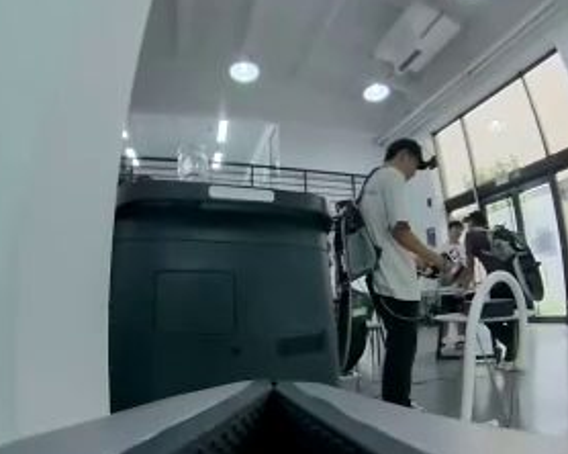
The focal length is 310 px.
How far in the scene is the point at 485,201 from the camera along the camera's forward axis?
5.463m

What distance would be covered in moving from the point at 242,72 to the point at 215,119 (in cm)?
108.4

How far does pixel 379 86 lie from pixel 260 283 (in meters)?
6.352

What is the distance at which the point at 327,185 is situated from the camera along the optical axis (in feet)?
21.460

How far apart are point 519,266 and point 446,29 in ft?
13.594

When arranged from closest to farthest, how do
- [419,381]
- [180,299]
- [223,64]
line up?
[180,299], [419,381], [223,64]

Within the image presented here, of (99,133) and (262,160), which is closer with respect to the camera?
(99,133)

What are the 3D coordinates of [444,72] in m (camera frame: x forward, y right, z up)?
(5.099, 3.005, 2.870)

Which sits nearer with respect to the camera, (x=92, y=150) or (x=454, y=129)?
(x=92, y=150)

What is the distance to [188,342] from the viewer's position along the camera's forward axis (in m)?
0.537

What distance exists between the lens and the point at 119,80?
1.249 feet

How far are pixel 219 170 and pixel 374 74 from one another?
3.669 meters

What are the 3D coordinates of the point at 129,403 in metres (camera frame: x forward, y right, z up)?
(0.482, -0.282, -0.328)

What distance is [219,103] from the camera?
5.748m

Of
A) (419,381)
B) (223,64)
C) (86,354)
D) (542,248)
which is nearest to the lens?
(86,354)

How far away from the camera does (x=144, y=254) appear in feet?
1.808

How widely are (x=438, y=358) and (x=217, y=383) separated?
10.945 ft

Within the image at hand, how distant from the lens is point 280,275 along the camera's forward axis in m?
0.638

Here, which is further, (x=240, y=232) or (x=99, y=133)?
(x=240, y=232)

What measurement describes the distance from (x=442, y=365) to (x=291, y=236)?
3042mm

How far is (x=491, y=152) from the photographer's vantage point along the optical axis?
17.233ft

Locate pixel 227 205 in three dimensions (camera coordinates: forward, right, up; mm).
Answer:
(581, -107, 41)

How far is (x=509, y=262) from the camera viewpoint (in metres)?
2.233
